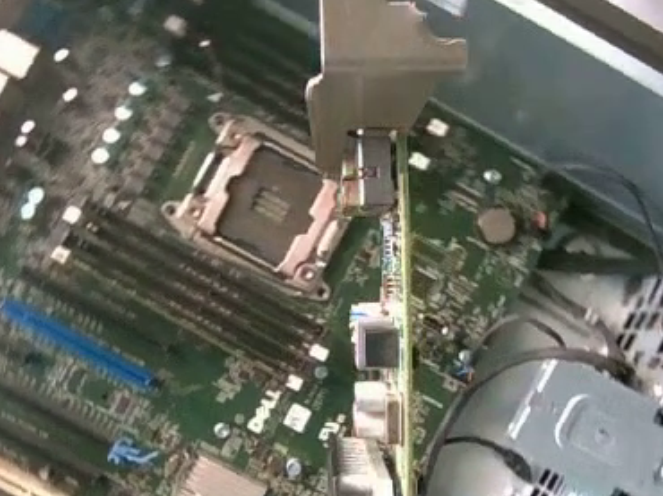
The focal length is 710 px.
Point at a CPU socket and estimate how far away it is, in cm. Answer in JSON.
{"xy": [258, 206], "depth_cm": 38.5}
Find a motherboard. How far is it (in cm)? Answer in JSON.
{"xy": [119, 382], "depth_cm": 38.7}
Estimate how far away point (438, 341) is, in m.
0.390
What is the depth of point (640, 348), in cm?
36.8
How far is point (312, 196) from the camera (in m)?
0.384
